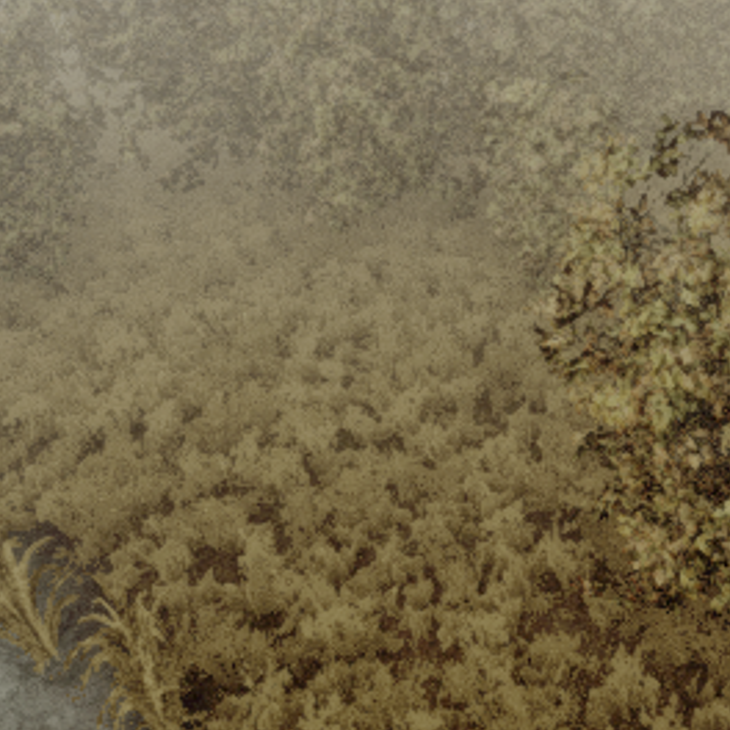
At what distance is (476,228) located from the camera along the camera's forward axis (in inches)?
560

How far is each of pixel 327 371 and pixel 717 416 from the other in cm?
636

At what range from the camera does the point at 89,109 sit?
16.8m

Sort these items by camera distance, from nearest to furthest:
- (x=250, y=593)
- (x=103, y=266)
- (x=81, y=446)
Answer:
(x=250, y=593) < (x=81, y=446) < (x=103, y=266)

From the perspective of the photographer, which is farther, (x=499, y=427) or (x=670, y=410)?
(x=499, y=427)

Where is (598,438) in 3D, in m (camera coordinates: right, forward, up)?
(2.08, 7.92, -0.61)

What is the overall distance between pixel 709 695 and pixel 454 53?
34.7ft

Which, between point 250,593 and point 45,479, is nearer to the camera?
point 250,593

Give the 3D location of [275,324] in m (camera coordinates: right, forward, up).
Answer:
(-1.17, 12.56, 0.63)

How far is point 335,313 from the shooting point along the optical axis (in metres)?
12.6

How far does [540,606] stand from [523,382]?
9.15 ft

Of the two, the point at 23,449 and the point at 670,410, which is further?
the point at 23,449

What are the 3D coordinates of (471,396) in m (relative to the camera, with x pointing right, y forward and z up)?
(1.33, 11.00, -0.32)

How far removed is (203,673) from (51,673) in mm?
1541

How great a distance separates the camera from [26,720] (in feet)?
30.6

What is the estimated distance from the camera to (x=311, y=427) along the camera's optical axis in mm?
10706

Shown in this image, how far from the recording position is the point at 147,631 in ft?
26.6

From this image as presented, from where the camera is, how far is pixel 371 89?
1259cm

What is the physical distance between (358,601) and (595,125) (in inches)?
238

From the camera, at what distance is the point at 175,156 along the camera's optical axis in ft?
62.1

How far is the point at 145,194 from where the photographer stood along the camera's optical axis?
59.5 ft

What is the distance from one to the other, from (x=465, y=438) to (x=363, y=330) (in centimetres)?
285

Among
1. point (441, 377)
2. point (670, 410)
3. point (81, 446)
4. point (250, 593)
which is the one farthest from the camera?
point (81, 446)
